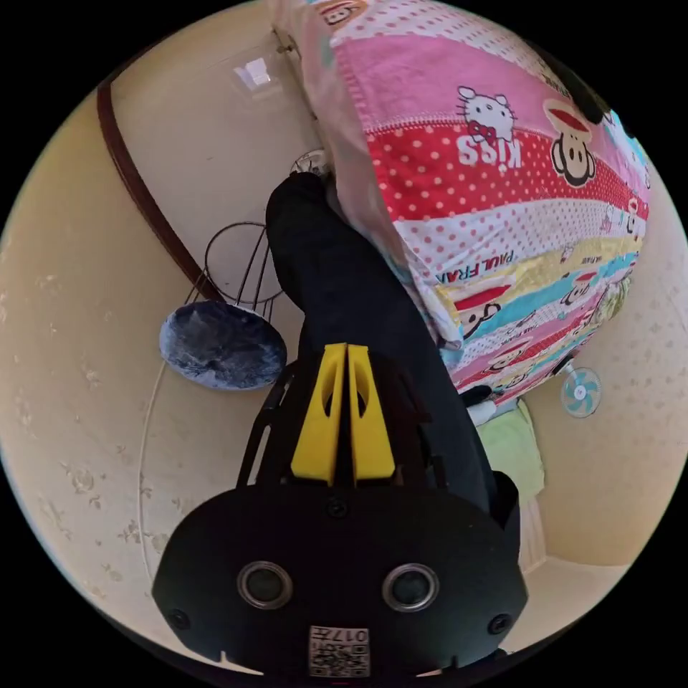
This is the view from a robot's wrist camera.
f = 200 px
### Could you estimate how far the surface at (434, 291) is from the camera?
[A] 0.240 m
[B] 0.553 m
[C] 0.364 m
[D] 0.158 m
[A] 0.240 m

### Tell me the depth offset from the surface at (423, 233) to the surface at (421, 279).
[A] 0.027 m
[B] 0.043 m
[C] 0.069 m
[D] 0.109 m
[B] 0.043 m

### What is the true 3D distance from the surface at (421, 279) to the surface at (193, 287)?
[A] 0.738 m
[B] 1.352 m
[C] 2.477 m
[A] 0.738 m

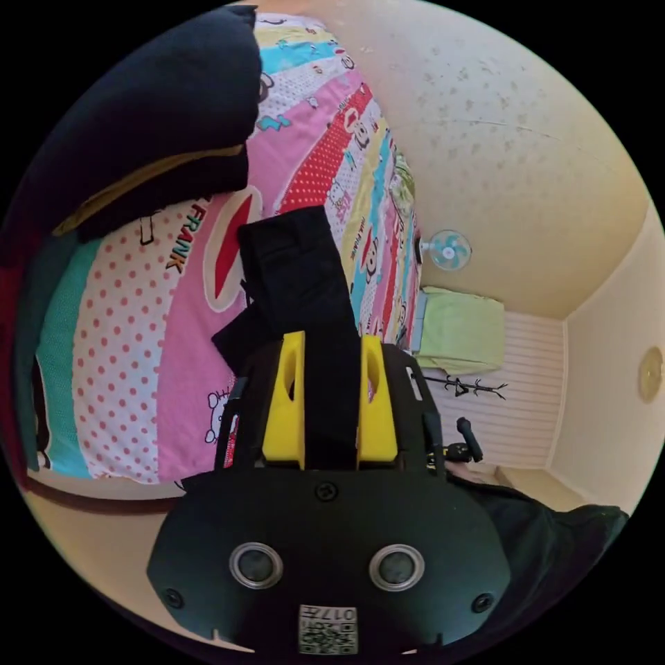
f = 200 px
### Could you estimate how far the surface at (194, 410) is from the camera?
[A] 0.292 m
[B] 0.144 m
[C] 0.205 m
[C] 0.205 m

### Tell me the depth offset from the surface at (243, 490) to the surface at (163, 396).
[A] 0.058 m
[B] 0.124 m
[B] 0.124 m

### What is the true 3D distance from the surface at (261, 314) to the surface at (348, 298)?
[A] 0.192 m
[B] 0.556 m
[C] 0.327 m
[A] 0.192 m

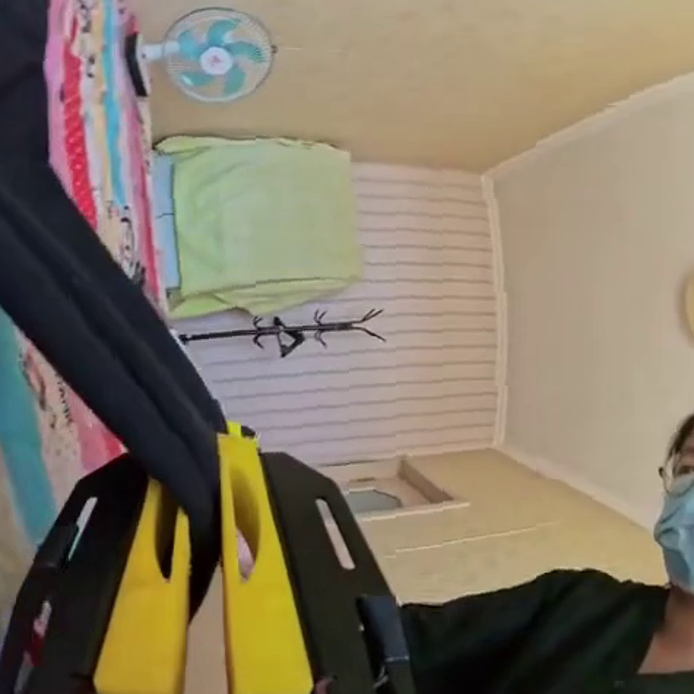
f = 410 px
### Could you estimate how far the surface at (439, 348) is from the camera?
[A] 1.507 m
[B] 2.951 m
[B] 2.951 m

### Tell me the depth offset from the surface at (178, 148) to the surface at (399, 336).
[A] 0.878 m
[B] 1.340 m
[A] 0.878 m

### What is the true 3D distance from the surface at (196, 222) to the surface at (178, 148)?
[A] 0.424 m
[B] 0.263 m
[C] 0.163 m
[A] 0.424 m

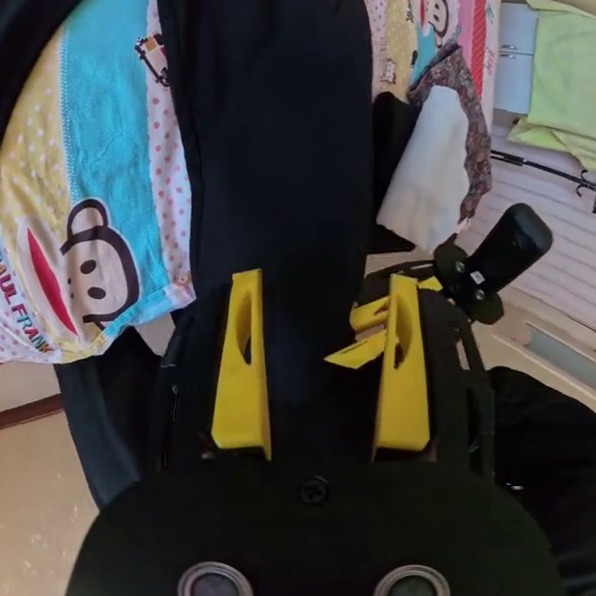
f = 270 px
### Could you estimate how far the surface at (137, 247) is from the camera?
[A] 0.160 m
[B] 0.630 m
[C] 0.317 m
[C] 0.317 m

### Tell me the depth offset from the surface at (179, 192) to the surface at (512, 82).
[A] 0.583 m
[B] 0.296 m
[A] 0.583 m

### What is the true 3D distance from the surface at (512, 82) to the surface at (156, 182)?
[A] 1.834 m
[B] 0.942 m
[A] 1.834 m

